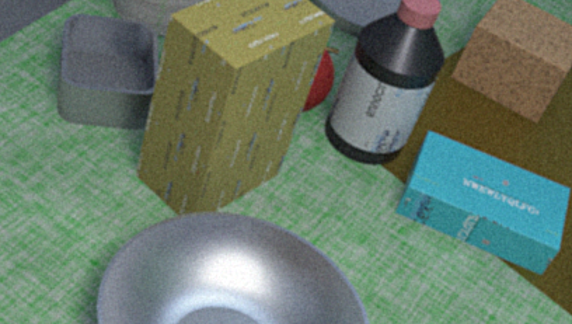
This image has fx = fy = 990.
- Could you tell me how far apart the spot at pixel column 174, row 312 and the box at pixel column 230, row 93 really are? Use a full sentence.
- The real-world distance between the spot at pixel column 174, row 312 and the box at pixel column 230, row 93 is approximately 15.5 cm.
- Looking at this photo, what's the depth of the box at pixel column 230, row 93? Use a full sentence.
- In camera coordinates, the box at pixel column 230, row 93 has a depth of 64.9 cm.
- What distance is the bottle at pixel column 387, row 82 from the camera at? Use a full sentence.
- The distance between the lens and the bottle at pixel column 387, row 82 is 77.6 cm.
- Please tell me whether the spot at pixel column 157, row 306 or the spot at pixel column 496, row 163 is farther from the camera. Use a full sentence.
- When the spot at pixel column 157, row 306 and the spot at pixel column 496, row 163 are compared by camera distance, the farther is the spot at pixel column 496, row 163.
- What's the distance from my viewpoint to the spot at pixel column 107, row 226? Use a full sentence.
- The photo places the spot at pixel column 107, row 226 at a depth of 71.8 cm.
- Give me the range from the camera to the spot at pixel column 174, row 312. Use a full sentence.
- Along the camera's viewing axis, the spot at pixel column 174, row 312 is 67.5 cm out.
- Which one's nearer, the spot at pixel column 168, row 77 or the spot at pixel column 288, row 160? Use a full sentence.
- Between the spot at pixel column 168, row 77 and the spot at pixel column 288, row 160, the one more in the foreground is the spot at pixel column 168, row 77.
